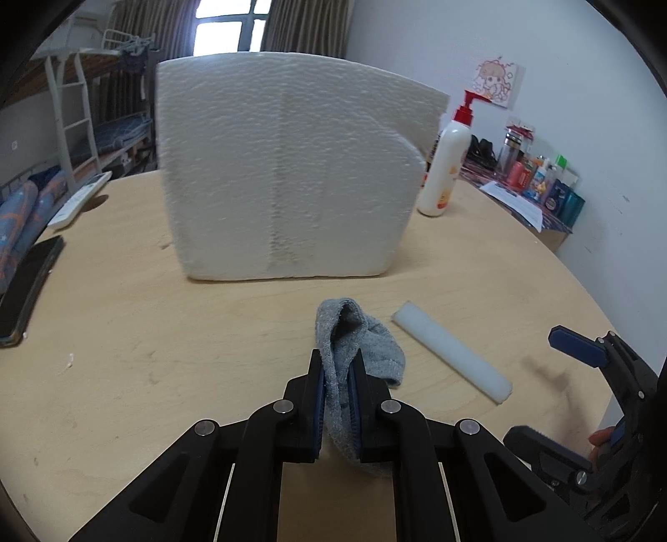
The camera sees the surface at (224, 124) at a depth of 10.6 centimetres.
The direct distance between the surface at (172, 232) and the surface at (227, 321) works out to 7.3 centimetres.
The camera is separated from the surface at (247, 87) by 9.4 centimetres.
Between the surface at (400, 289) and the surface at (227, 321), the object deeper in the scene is the surface at (400, 289).
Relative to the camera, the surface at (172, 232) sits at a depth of 14.6 centimetres.
